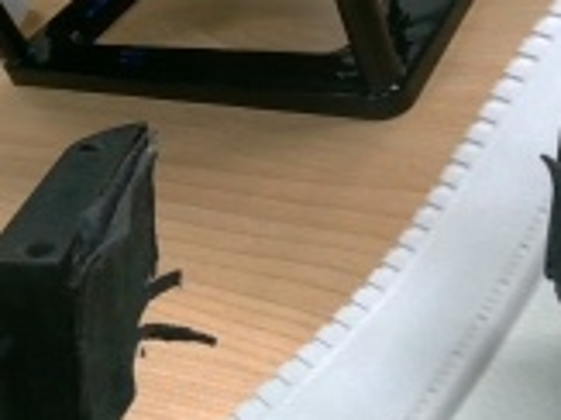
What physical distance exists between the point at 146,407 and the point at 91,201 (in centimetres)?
18.3

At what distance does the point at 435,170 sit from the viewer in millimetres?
280

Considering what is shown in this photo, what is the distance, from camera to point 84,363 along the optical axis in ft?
0.246

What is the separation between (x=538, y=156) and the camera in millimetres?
138

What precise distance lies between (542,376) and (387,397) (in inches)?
0.97

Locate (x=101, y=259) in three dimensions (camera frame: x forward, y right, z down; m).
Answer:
(0.079, -0.018, 0.005)

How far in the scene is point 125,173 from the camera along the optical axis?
9.1 centimetres

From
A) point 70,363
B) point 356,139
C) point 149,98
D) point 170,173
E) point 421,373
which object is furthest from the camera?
point 149,98

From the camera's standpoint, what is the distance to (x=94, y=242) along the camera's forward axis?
0.256 feet

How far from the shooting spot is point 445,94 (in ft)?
1.012

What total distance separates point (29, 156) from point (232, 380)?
199 millimetres

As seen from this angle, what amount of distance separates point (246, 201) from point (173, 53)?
4.84 inches

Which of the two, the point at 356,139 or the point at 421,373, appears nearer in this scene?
the point at 421,373

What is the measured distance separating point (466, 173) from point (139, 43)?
0.323 meters

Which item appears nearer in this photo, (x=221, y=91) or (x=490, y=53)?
(x=490, y=53)

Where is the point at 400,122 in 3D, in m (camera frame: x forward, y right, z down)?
(0.307, 0.050, -0.037)

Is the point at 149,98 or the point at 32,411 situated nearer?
the point at 32,411

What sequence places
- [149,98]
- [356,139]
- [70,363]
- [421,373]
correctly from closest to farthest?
[70,363], [421,373], [356,139], [149,98]

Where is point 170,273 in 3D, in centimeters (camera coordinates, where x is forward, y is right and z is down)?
(29.0, -4.2, 2.4)

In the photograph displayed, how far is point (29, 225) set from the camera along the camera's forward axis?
7.6cm

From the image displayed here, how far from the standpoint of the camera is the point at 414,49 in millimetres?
317

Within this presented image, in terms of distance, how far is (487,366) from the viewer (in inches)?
4.82

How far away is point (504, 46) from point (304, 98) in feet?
0.294
